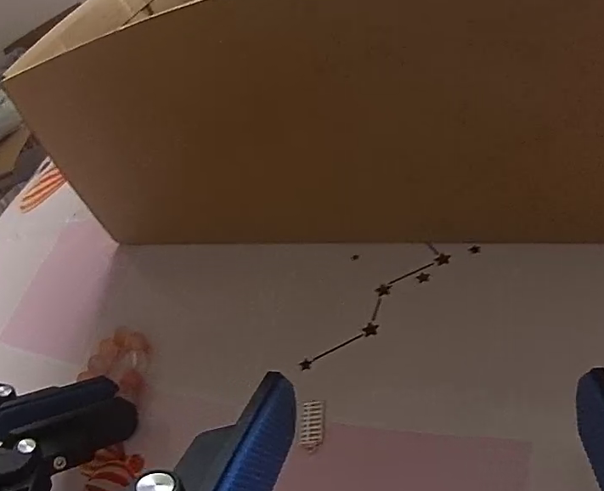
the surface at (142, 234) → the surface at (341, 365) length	0.140 m
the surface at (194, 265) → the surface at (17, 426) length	0.112 m
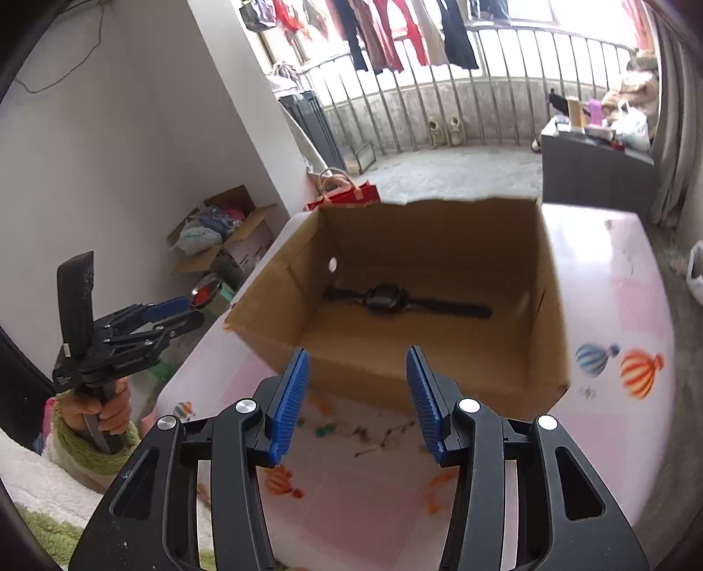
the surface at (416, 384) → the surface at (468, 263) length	0.287 m
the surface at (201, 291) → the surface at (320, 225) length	0.973 m
